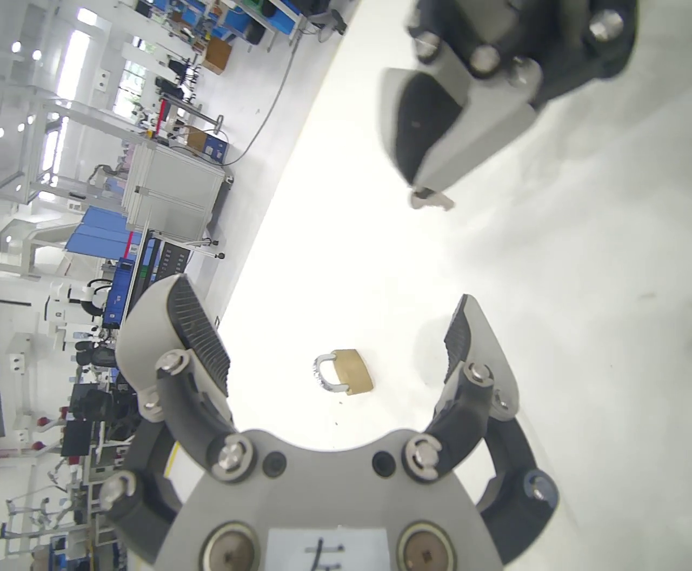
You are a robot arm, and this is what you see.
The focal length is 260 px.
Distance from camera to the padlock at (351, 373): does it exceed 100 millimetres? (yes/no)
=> Yes.
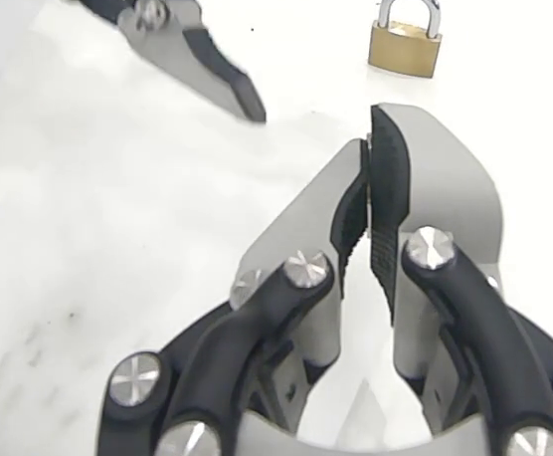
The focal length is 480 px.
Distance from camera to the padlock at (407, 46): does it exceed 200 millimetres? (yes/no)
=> Yes.
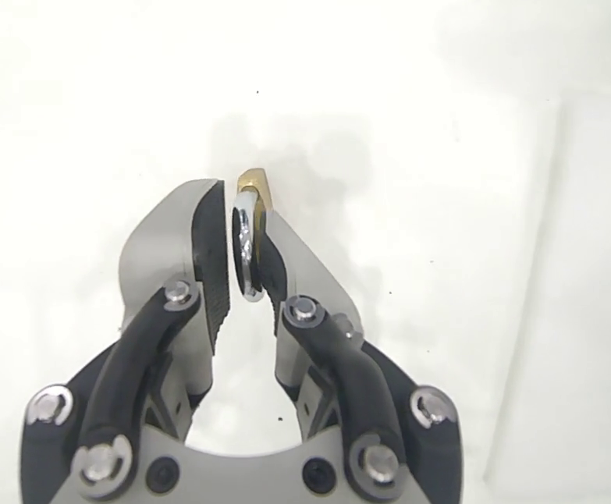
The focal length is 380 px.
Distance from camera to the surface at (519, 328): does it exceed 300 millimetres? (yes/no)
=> No.
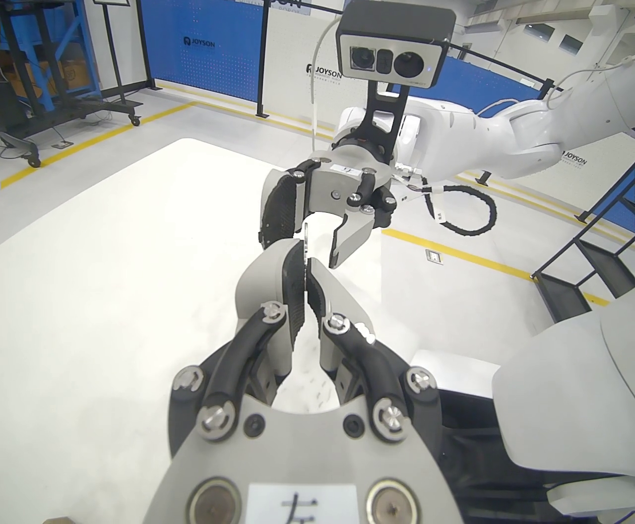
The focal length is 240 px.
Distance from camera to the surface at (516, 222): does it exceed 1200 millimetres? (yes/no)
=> Yes.
